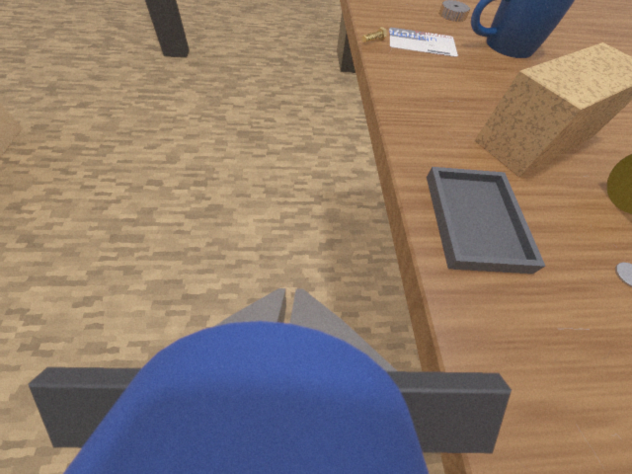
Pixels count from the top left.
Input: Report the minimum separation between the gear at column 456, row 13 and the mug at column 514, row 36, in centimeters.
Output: 5 centimetres
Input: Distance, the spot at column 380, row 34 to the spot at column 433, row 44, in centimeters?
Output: 7 centimetres
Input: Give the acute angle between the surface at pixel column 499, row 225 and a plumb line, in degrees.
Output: 90°
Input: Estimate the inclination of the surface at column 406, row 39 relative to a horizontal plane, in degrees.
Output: 0°
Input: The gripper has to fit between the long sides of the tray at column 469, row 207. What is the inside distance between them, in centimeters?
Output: 5 centimetres
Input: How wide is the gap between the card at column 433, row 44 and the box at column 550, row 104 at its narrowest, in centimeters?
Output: 12 centimetres
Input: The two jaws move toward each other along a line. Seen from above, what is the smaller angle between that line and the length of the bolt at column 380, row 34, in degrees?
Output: 35°
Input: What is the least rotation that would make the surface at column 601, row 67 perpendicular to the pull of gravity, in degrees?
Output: 0°
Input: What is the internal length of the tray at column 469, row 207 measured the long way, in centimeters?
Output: 8 centimetres
